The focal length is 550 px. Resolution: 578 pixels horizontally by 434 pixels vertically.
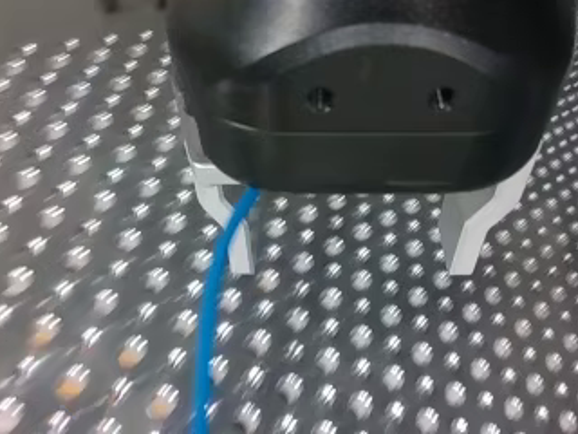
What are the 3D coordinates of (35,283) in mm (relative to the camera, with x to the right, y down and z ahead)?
(-85, 22, 188)

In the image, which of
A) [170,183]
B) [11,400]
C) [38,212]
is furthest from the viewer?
[170,183]

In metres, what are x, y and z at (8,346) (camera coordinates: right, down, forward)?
(-0.087, 0.040, 0.173)

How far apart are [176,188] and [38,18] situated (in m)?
0.12

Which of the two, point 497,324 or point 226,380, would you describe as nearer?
point 226,380

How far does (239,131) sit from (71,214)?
14.6cm

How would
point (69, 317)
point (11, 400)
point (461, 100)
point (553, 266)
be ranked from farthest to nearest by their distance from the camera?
point (553, 266)
point (69, 317)
point (11, 400)
point (461, 100)

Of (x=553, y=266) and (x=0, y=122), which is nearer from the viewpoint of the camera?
(x=0, y=122)

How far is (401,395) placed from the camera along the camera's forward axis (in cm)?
21.1

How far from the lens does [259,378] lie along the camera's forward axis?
195 mm

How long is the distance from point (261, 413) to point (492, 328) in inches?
4.83

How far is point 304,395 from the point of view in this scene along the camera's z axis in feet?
0.65

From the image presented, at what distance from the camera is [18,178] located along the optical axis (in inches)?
8.37

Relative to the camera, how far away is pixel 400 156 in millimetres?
87

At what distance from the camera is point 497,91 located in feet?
0.25

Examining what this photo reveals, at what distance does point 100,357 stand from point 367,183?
4.96 inches

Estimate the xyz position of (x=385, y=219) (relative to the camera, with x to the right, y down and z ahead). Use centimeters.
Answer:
(4.8, 0.1, 27.1)

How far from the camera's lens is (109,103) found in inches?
9.96

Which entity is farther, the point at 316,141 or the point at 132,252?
the point at 132,252

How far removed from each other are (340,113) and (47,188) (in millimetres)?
166

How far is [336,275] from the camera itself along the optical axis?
0.24 metres

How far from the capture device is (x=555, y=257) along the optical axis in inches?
11.84

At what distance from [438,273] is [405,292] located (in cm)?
2.5
